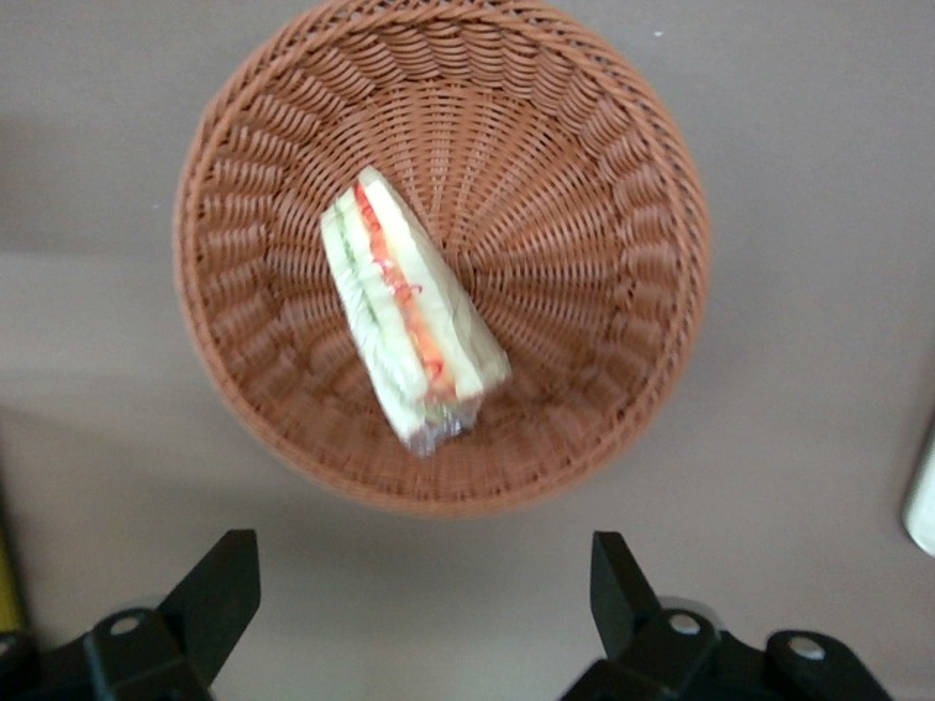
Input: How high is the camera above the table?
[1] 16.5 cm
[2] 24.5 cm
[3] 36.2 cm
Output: 3
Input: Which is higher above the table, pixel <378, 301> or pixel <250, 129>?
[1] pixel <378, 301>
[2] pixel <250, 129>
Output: 1
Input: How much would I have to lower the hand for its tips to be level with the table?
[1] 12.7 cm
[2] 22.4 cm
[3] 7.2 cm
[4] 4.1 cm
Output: 2
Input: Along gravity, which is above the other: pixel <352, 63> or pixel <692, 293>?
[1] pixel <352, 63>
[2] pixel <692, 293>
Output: 2
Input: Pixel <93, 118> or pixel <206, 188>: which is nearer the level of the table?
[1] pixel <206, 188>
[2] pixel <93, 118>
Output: 2
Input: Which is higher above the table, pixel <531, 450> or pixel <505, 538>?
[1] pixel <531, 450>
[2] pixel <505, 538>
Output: 1
